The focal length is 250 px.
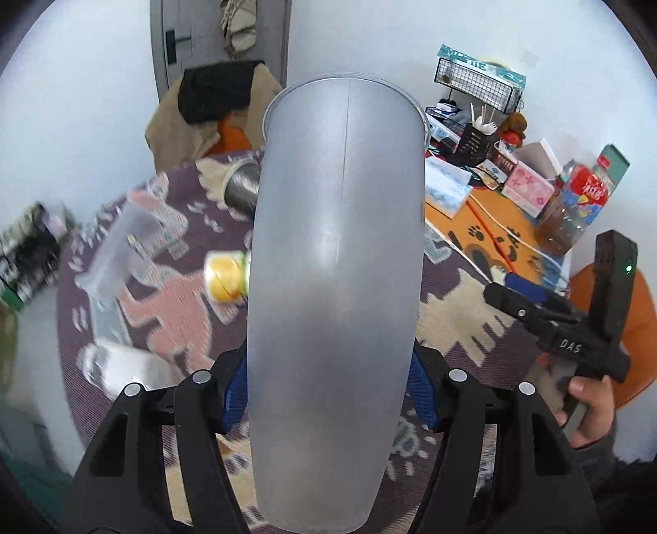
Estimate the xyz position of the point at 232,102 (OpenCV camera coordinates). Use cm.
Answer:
(-34.6, -57.4, 72.6)

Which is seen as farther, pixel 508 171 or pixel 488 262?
pixel 508 171

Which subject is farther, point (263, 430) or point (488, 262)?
point (488, 262)

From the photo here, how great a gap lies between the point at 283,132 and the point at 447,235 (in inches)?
16.71

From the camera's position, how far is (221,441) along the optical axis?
20.7 centimetres

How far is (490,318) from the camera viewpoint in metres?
0.334

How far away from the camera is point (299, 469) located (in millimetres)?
74

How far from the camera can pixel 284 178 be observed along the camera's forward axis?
3.61 inches

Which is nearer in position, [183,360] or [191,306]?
[183,360]

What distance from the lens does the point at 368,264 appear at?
0.083m

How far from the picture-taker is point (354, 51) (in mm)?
943

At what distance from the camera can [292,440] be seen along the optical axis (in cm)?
7.5

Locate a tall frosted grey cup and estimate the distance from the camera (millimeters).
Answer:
(337, 267), 81 millimeters

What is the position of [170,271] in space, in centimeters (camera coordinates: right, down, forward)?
(-23.9, 1.3, 32.8)

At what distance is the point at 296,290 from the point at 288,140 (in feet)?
0.200

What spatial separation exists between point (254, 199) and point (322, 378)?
324 mm

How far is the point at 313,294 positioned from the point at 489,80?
818 mm

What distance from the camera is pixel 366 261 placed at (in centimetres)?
8.3
